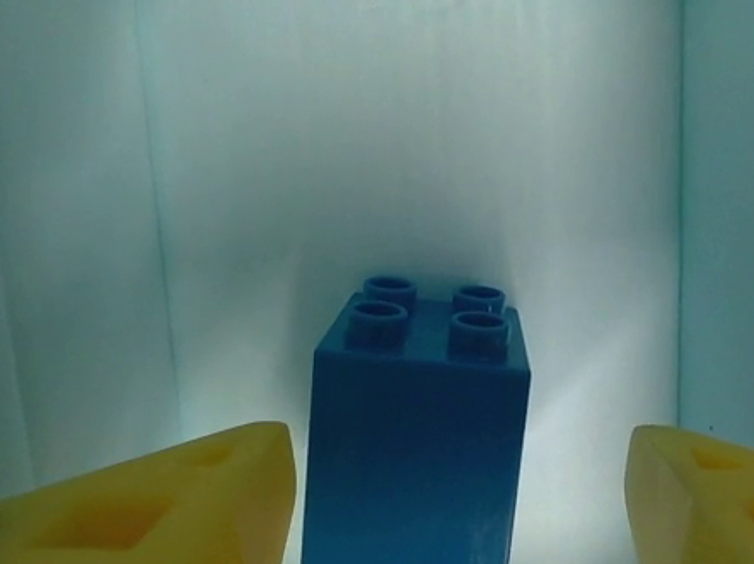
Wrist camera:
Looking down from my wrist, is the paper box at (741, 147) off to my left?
no
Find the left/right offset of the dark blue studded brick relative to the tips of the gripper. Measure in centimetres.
The sideways correction needed to align the end effector with the dark blue studded brick is 0.6 centimetres to the left.
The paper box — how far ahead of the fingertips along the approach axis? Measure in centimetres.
Depth-wise, along the approach, the paper box lies in front of the fingers by 3.0 centimetres.
